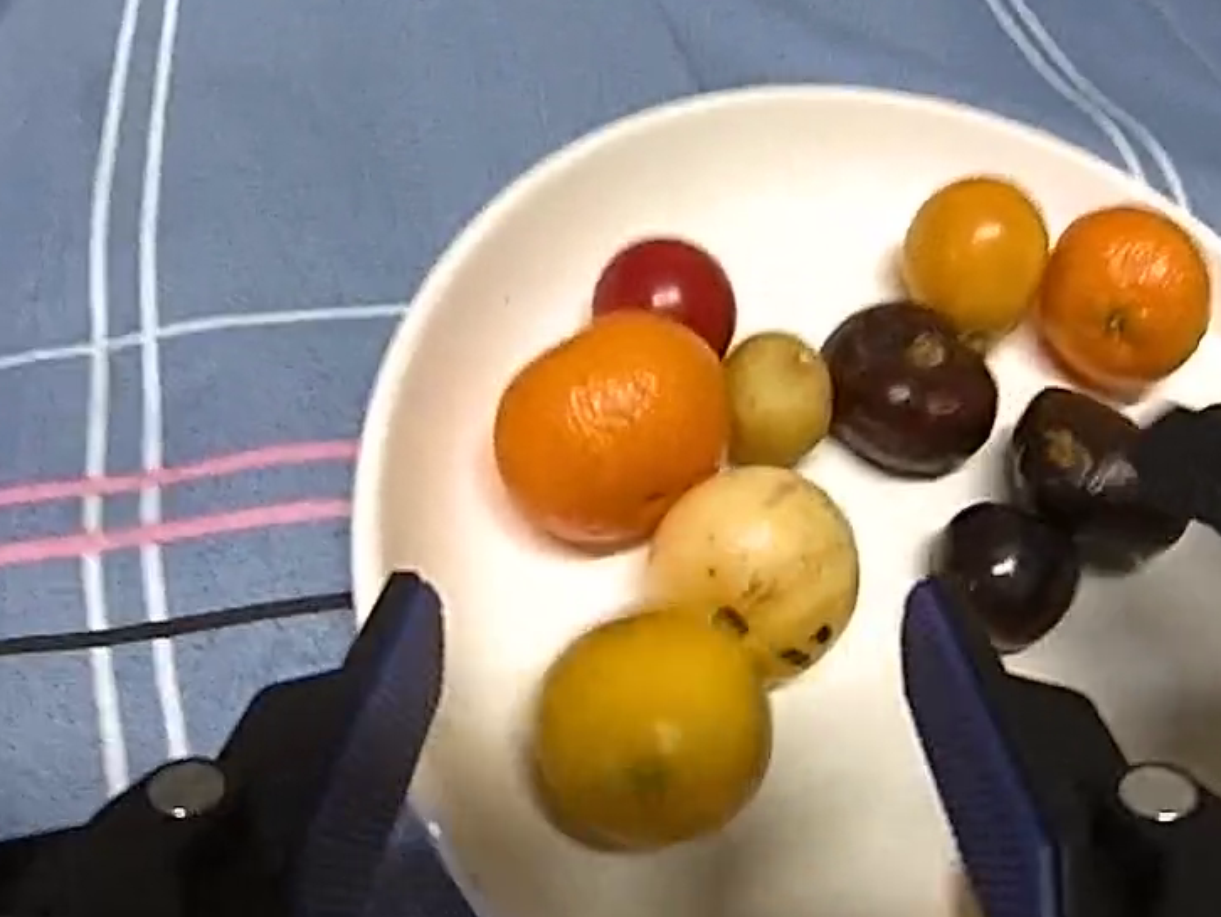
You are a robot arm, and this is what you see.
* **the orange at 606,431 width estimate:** 4.4 centimeters
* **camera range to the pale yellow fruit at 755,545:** 16.9 centimeters
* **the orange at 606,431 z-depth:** 17.4 centimeters
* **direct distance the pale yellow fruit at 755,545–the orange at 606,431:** 3.2 centimeters
